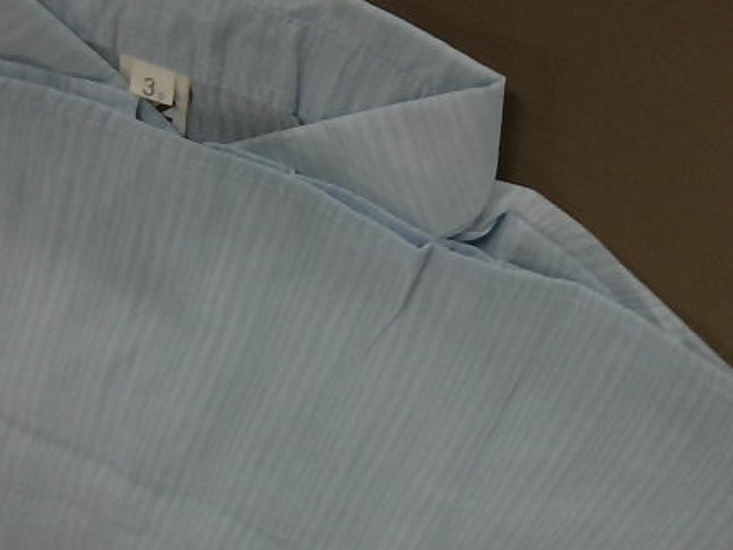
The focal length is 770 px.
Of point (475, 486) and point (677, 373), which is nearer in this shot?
point (677, 373)

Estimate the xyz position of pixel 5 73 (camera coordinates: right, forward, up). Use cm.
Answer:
(-12.3, 27.3, 6.9)

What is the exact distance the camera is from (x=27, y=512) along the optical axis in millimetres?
351

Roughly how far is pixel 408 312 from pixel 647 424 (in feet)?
0.318

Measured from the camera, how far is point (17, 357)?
1.017ft

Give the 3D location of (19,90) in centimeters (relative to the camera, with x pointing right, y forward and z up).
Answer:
(-11.8, 27.3, 6.3)

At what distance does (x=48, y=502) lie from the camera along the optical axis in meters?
0.346

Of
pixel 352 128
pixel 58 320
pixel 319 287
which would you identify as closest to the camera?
pixel 352 128

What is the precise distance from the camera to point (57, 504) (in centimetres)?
34.5

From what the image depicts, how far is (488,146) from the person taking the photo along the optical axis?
25.0cm

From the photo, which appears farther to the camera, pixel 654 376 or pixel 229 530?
pixel 229 530

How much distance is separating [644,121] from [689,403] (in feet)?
0.337

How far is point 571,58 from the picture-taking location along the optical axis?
236 mm

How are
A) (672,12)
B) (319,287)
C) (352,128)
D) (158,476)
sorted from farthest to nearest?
(158,476) → (319,287) → (352,128) → (672,12)

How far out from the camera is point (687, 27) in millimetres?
226

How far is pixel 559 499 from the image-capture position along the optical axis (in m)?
0.295

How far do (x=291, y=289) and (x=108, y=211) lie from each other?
0.071m

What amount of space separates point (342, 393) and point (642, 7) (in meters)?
0.172

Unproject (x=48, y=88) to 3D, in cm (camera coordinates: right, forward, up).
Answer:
(-10.8, 27.2, 6.4)

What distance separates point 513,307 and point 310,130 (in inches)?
3.66

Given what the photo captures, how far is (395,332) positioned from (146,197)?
3.95 inches

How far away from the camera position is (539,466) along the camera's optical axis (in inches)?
11.50
